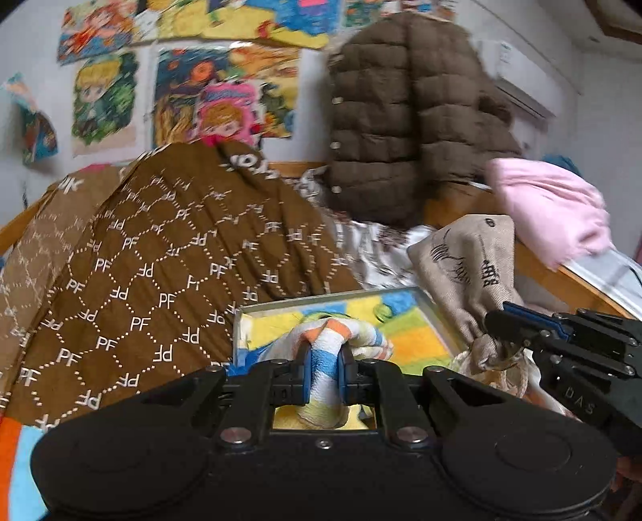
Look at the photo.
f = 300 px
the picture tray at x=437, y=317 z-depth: 521 millimetres.
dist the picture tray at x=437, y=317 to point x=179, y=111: 996 millimetres.
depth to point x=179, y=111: 820 millimetres.
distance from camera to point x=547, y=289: 478 millimetres.
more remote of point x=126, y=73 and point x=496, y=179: Point x=126, y=73.
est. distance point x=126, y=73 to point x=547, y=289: 1329 millimetres.
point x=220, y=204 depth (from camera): 607 millimetres.
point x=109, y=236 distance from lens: 481 millimetres.
